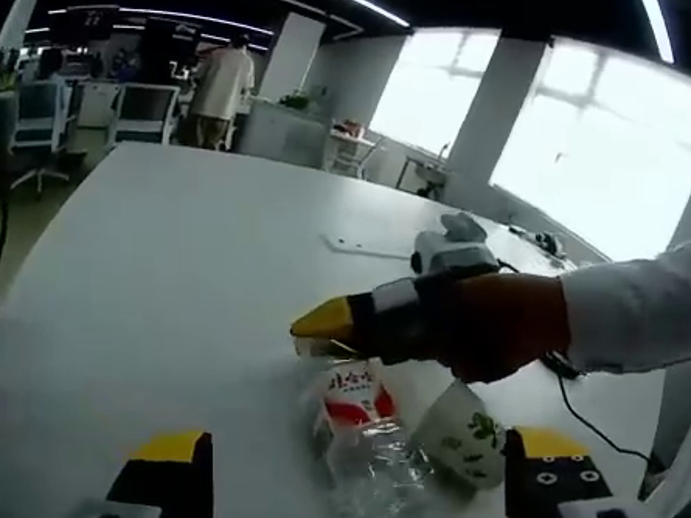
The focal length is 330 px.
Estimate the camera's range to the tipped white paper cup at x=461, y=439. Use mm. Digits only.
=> 193
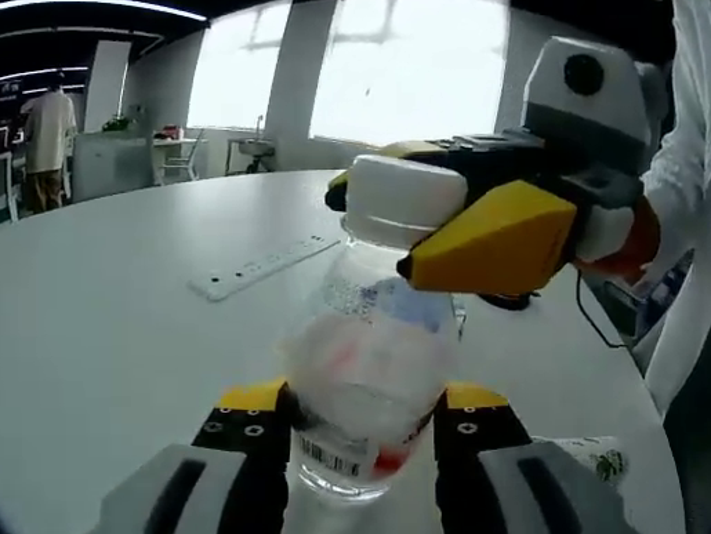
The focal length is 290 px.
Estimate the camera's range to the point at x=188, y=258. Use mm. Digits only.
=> 364
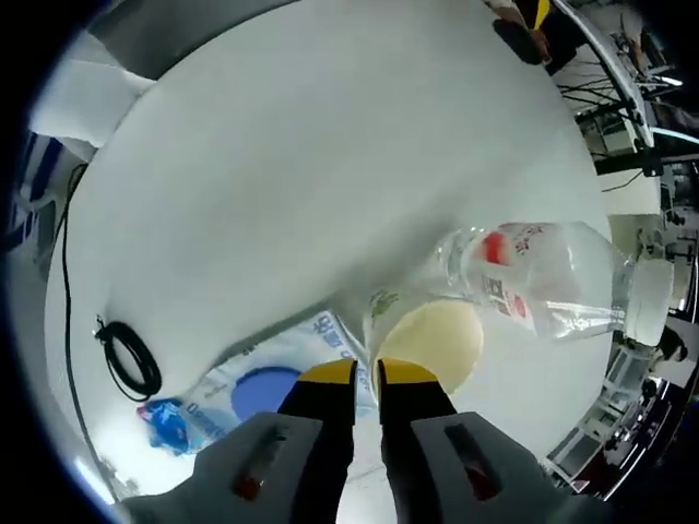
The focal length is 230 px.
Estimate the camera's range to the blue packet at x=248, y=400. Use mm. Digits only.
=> 162
